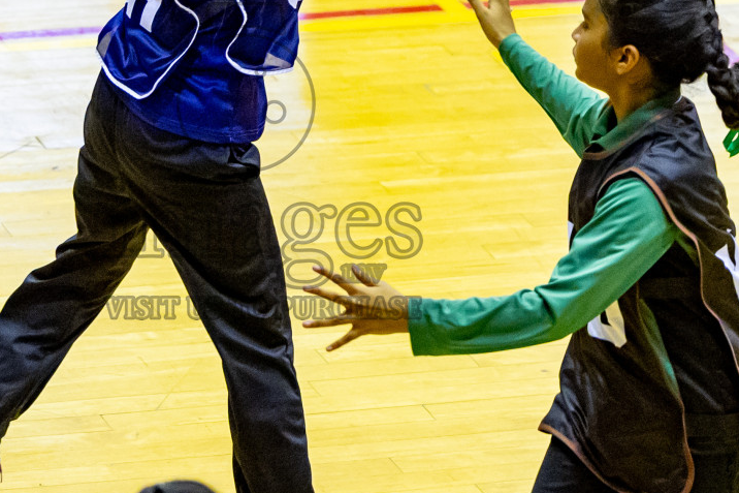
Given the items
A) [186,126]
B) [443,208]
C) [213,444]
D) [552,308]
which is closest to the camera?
[552,308]

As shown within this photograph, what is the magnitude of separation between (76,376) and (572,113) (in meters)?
3.47

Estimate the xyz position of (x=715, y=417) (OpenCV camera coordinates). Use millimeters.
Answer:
(646, 317, 7116)

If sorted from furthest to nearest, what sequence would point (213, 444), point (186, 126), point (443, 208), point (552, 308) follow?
1. point (443, 208)
2. point (213, 444)
3. point (186, 126)
4. point (552, 308)

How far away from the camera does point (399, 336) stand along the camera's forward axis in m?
11.3

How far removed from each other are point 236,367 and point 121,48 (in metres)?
0.76

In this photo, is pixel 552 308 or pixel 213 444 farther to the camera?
pixel 213 444

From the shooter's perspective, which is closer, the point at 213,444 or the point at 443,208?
the point at 213,444

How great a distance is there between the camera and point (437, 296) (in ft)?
38.1

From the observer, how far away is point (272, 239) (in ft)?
27.9

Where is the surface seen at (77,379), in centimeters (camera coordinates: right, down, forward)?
(-83, 38, 1078)

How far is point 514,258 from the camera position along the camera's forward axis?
1190cm

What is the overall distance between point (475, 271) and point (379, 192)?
3.01 ft

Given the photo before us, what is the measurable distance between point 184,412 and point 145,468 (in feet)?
1.61

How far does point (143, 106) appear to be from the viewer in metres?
8.29

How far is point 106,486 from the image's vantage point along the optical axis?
9.86 metres

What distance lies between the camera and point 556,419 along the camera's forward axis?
7464 mm

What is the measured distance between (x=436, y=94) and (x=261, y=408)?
5508mm

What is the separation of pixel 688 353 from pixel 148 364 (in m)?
4.03

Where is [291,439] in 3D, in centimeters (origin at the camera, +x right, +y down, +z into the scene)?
(-17, 43, 849)

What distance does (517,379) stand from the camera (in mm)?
10816

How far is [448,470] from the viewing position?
10.0 m
